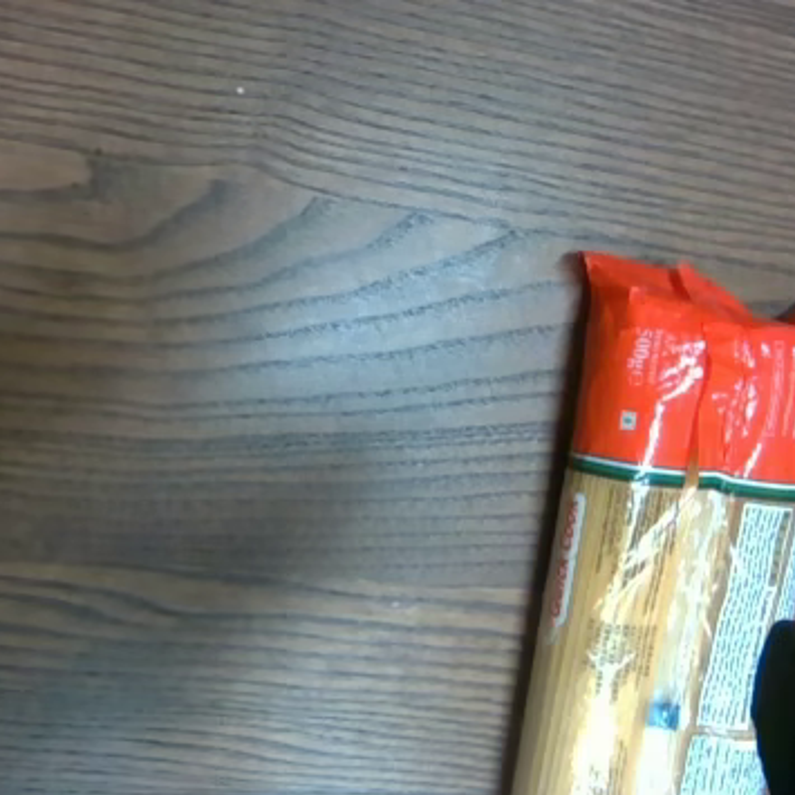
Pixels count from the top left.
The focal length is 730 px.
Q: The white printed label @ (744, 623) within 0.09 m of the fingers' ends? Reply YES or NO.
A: NO.
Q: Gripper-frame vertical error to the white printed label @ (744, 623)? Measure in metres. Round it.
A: 0.09 down
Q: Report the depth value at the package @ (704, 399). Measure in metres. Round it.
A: 0.22
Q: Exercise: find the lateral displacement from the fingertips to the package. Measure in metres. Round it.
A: 0.10 right
